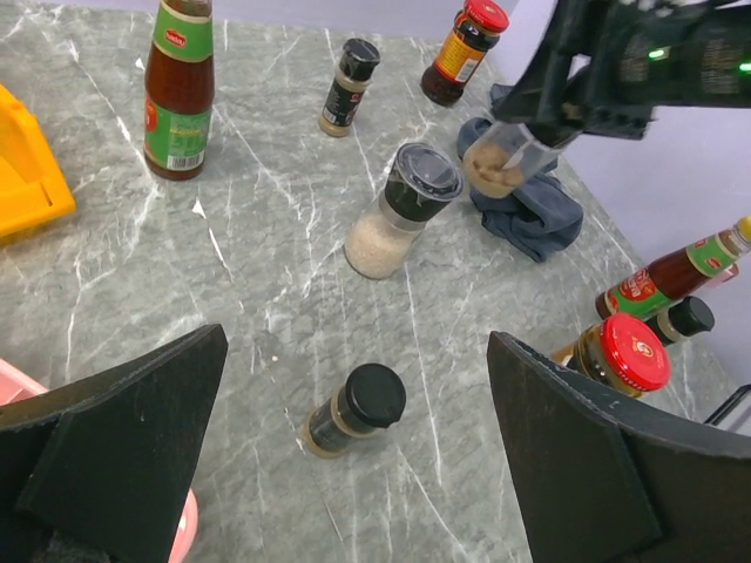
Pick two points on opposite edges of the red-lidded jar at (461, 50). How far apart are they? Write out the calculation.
Real size ~ 5.4 cm
Endpoints: (446, 40), (479, 62)
Size in the image = sqrt((479 - 446)**2 + (62 - 40)**2) = 40 px
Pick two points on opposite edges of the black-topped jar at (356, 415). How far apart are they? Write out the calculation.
Real size ~ 3.6 cm
Endpoints: (334, 393), (375, 434)
Size in the image = sqrt((375 - 334)**2 + (434 - 393)**2) = 58 px
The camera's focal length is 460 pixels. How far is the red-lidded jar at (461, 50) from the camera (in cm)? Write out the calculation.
Distance from the camera = focal length * real size / size in the image = 460 * 5.4 / 40 = 62.1 cm
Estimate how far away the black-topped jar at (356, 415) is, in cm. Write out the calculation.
Distance from the camera = focal length * real size / size in the image = 460 * 3.6 / 58 = 28.6 cm
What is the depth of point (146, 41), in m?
0.507
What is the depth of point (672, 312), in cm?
50.1
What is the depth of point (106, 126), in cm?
43.1
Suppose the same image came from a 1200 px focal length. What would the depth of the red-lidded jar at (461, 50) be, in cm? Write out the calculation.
Distance from the camera = focal length * real size / size in the image = 1200 * 5.4 / 40 = 162.0 cm
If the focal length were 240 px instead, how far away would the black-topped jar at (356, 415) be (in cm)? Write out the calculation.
Distance from the camera = focal length * real size / size in the image = 240 * 3.6 / 58 = 14.9 cm
